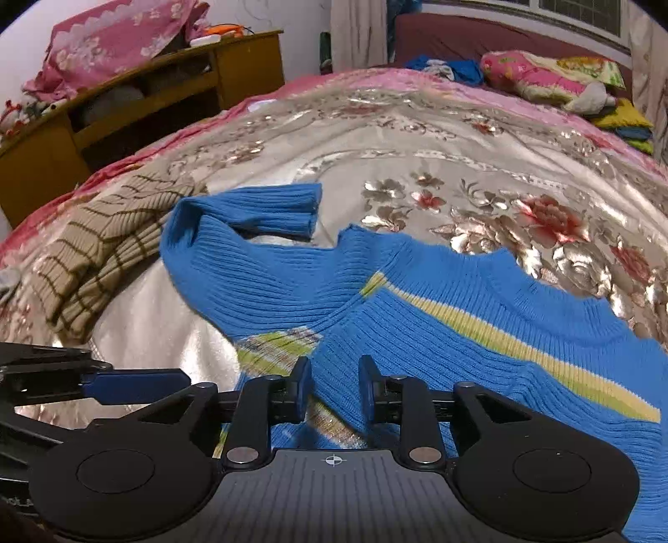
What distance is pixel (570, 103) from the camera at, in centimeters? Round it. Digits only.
89

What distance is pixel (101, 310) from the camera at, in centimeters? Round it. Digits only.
25

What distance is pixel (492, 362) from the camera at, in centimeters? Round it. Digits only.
18

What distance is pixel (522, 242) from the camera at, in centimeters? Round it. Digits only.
28

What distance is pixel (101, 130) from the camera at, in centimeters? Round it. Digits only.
75

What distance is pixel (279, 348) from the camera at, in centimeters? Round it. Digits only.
19

